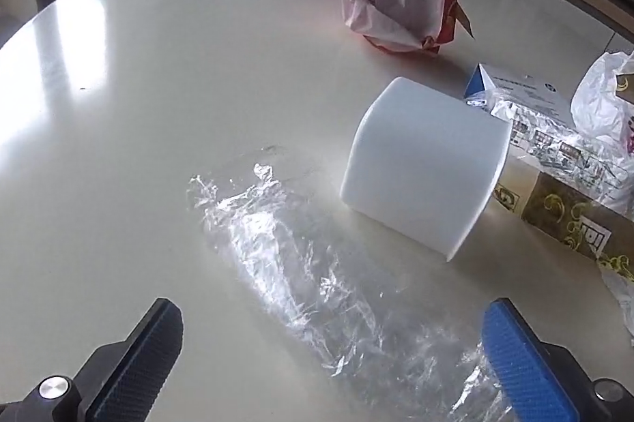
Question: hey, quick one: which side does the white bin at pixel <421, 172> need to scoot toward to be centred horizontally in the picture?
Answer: Left

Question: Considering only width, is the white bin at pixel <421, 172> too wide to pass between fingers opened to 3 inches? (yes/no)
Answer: No

